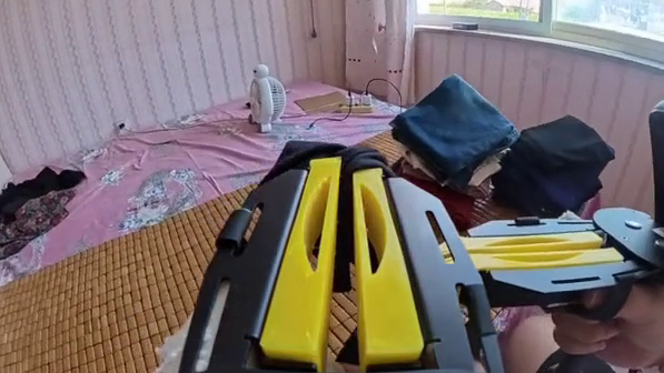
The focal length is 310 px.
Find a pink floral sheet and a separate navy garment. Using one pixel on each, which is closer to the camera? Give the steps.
Pink floral sheet: at (135, 180), depth ≈ 158.6 cm
Separate navy garment: at (454, 128), depth ≈ 105.9 cm
Depths: 105.9 < 158.6
Closer to the camera: separate navy garment
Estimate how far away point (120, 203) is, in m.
1.36
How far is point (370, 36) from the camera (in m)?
2.94
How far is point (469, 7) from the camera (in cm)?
243.6
